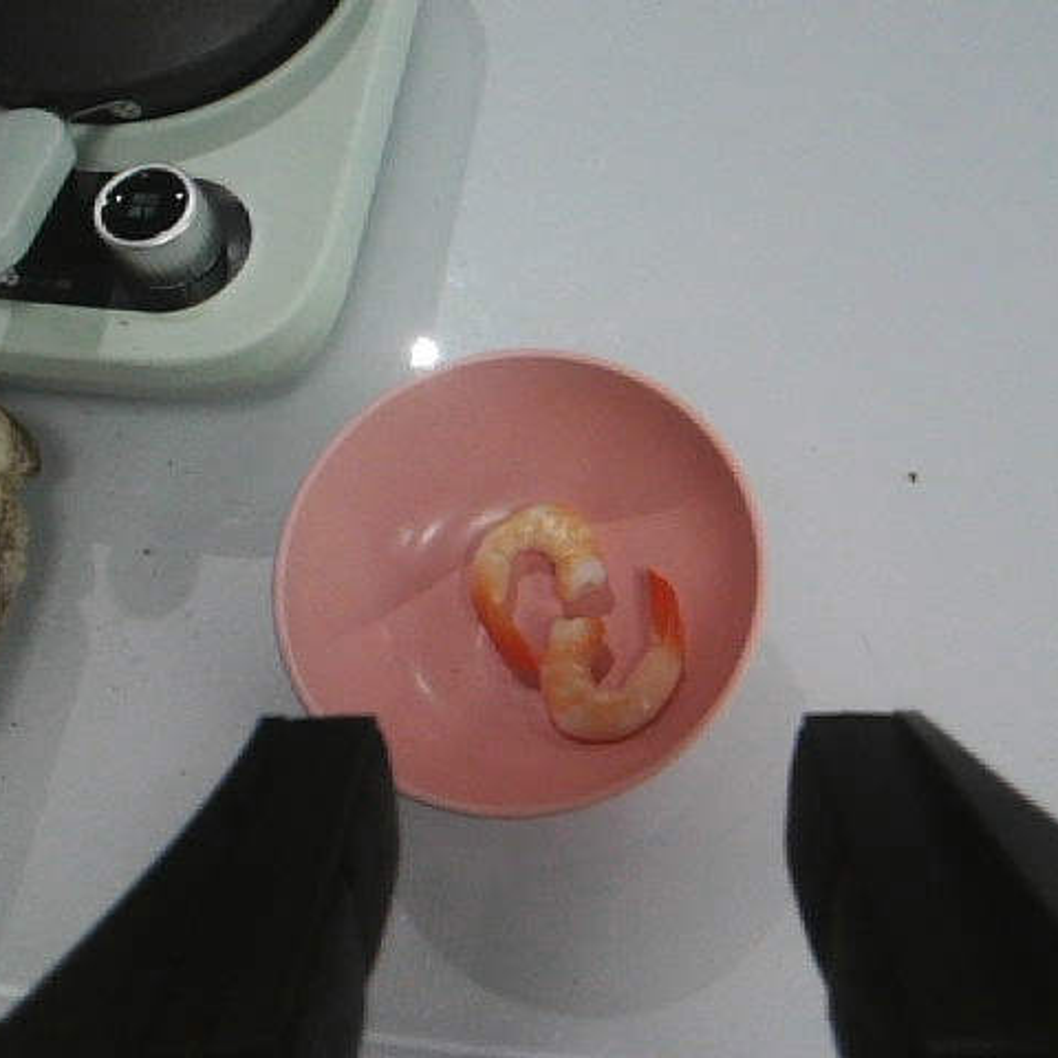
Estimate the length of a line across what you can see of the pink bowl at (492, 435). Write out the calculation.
True size ≈ 13.2 cm
Edges: (347, 430), (700, 732)
Apparent size = √((700 − 347)² + (732 − 430)²) = 465 px
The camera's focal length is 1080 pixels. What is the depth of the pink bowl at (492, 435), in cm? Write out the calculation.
Distance = focal length × true size ÷ apparent size = 1080 × 13.2 ÷ 465 = 30.7 cm
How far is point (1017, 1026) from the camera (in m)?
0.075
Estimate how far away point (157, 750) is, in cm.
34.3
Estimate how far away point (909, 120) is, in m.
0.422
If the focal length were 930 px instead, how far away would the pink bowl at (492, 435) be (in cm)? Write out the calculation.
Distance = focal length × true size ÷ apparent size = 930 × 13.2 ÷ 465 = 26.4 cm
